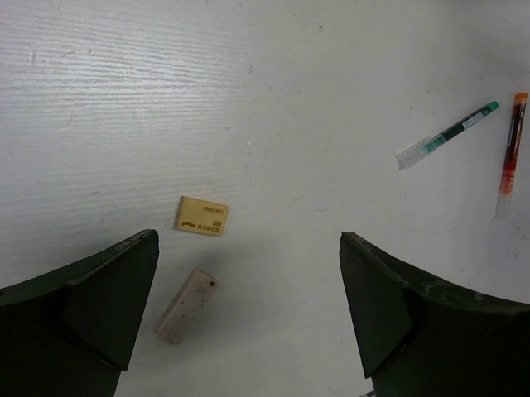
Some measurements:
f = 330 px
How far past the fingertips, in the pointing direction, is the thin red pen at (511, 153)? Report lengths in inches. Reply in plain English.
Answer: The thin red pen at (511, 153) lies ahead of the gripper tips, along the gripper axis, by 8 in.
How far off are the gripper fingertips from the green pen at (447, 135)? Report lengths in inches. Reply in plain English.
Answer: Measured at the fingertips, my distance to the green pen at (447, 135) is 10 in.
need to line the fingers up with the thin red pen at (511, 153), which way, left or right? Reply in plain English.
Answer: For alignment with the thin red pen at (511, 153), the direction of travel is right.
